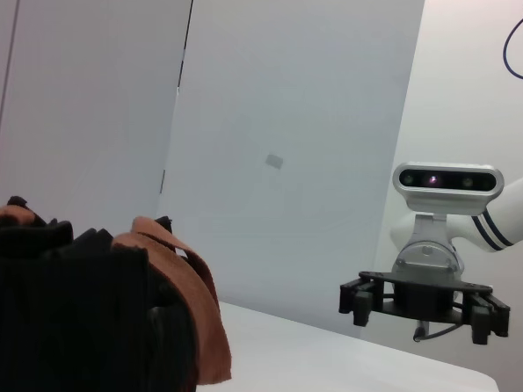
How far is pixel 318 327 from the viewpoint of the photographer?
0.948 meters

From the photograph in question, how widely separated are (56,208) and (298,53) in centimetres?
49.1

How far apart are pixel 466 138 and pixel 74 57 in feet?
5.766

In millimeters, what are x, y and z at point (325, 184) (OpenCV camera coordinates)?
(114, -21, 949)

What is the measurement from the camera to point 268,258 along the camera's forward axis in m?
0.969

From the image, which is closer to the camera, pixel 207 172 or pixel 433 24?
pixel 207 172

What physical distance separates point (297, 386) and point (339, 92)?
20.36 inches

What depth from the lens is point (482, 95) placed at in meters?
2.114

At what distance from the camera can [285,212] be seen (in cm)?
96.4

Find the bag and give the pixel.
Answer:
[68,320]

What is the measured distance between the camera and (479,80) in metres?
2.117

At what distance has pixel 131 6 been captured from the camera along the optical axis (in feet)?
2.698

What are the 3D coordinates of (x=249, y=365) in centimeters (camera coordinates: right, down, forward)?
(-1.6, 21.7, 68.6)

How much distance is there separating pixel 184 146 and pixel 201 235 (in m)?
0.171

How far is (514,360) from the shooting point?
217.6 centimetres

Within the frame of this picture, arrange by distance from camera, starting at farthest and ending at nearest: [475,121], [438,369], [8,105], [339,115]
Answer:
[475,121] → [339,115] → [438,369] → [8,105]

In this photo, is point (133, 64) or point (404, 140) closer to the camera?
point (133, 64)

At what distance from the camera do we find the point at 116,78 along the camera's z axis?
82.0 cm
